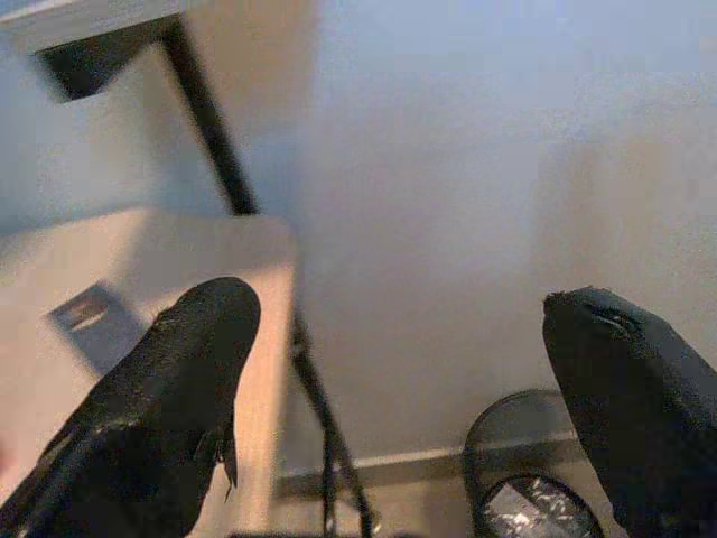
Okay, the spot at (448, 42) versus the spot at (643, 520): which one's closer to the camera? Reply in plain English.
The spot at (643, 520) is in front.
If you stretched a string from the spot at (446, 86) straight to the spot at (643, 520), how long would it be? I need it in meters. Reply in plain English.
Around 0.388 m, point to point.
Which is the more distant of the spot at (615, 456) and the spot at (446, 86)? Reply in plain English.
The spot at (446, 86) is further away.
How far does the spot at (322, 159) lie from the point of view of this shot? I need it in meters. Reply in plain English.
The camera is 0.431 m from the spot at (322, 159).
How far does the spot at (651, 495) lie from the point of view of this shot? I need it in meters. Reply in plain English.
I'd estimate 0.066 m.
